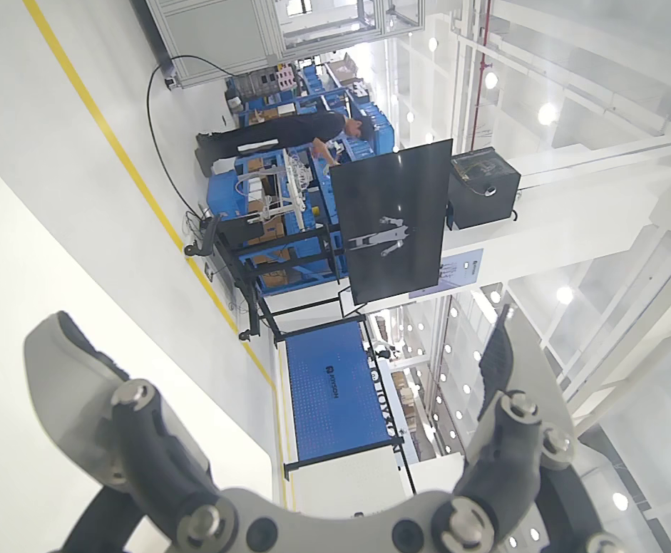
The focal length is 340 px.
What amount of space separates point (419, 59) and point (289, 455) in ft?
19.873

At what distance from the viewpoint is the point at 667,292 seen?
397.0cm

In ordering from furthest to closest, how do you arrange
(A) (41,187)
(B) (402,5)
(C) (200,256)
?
(B) (402,5) → (C) (200,256) → (A) (41,187)

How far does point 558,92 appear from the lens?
437.0cm

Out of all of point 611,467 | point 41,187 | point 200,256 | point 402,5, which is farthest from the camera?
point 611,467

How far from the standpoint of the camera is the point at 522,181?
146.99 inches

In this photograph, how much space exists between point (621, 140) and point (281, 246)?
4.283 m

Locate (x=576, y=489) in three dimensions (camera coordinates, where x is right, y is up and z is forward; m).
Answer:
(0.051, -0.045, 0.067)

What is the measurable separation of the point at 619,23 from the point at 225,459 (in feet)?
18.770

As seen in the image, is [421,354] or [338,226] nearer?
[338,226]

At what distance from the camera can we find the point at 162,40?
2.501m

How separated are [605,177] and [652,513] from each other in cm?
522.2

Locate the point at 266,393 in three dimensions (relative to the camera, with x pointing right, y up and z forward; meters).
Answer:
(-0.666, -1.120, 3.229)

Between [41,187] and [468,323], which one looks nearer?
[41,187]

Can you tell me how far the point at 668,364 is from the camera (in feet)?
14.692

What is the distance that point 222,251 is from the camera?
2.536 m

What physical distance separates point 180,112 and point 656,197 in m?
4.864

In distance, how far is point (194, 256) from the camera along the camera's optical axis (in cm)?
227.8

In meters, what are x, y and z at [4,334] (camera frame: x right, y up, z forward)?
(-0.272, -0.047, 0.265)

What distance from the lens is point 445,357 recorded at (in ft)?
20.673

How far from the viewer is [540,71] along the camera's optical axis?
4512 mm

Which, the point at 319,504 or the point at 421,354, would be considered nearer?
the point at 319,504

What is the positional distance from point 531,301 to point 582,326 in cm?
81.6
